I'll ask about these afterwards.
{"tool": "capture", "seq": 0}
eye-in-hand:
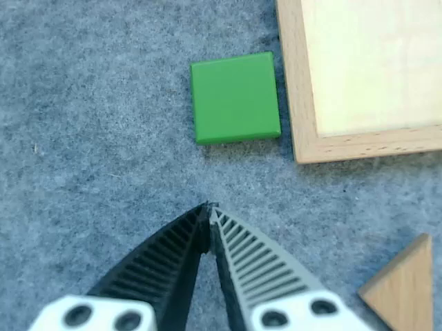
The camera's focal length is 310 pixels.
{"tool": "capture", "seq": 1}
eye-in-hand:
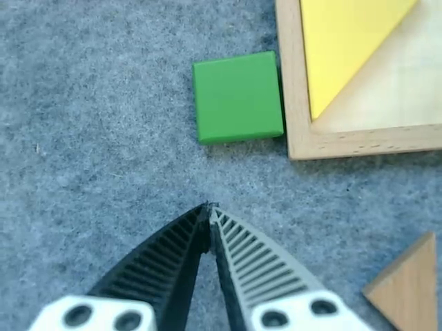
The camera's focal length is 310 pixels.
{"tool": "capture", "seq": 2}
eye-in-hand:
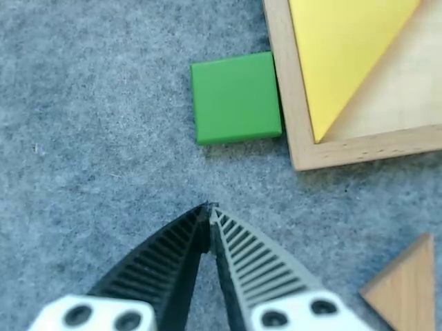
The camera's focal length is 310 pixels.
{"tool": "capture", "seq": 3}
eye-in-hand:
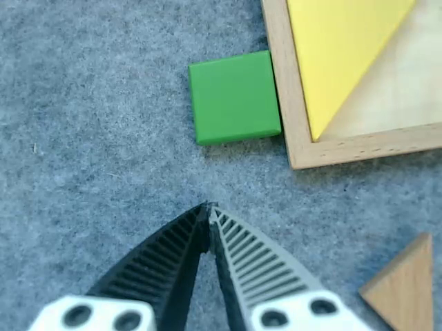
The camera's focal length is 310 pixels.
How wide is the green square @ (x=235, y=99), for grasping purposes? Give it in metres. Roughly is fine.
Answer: 0.03 metres
